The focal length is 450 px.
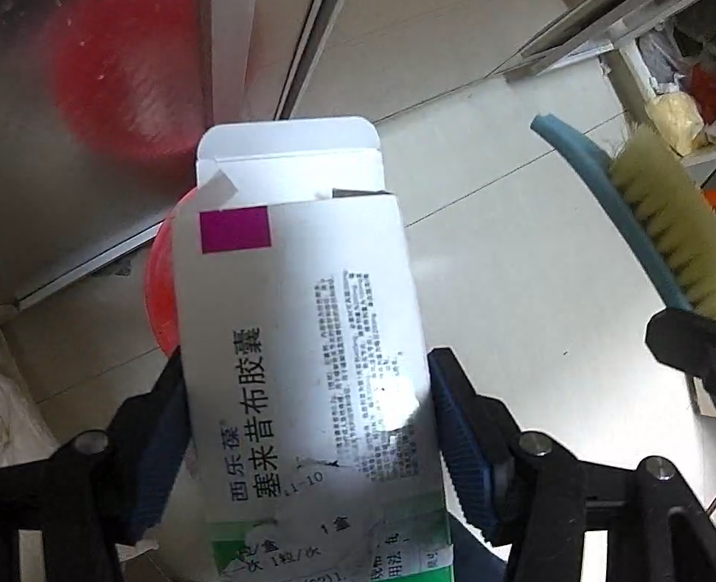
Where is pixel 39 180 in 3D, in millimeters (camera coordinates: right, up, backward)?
(-167, 54, -190)

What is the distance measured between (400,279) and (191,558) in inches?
24.26

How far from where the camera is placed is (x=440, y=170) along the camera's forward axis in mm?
616

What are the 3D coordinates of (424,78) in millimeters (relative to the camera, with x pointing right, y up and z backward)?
(76, 224, -443)

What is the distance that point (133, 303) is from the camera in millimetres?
488

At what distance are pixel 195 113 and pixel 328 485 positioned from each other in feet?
0.719

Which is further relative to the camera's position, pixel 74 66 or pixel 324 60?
pixel 324 60

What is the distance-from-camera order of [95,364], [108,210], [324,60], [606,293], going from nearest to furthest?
1. [324,60]
2. [108,210]
3. [95,364]
4. [606,293]

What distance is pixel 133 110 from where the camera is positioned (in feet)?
0.602

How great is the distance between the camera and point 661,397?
0.783 meters

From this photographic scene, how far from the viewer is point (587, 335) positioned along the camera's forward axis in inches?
27.74

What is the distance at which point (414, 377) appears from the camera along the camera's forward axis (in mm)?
95

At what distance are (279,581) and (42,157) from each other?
202mm

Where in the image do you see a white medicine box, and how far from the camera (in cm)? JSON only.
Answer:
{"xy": [304, 369], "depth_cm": 9.0}

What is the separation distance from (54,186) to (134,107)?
0.262 ft

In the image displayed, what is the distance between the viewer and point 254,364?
0.291ft

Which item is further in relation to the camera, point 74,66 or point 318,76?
point 318,76

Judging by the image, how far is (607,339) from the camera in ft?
2.368
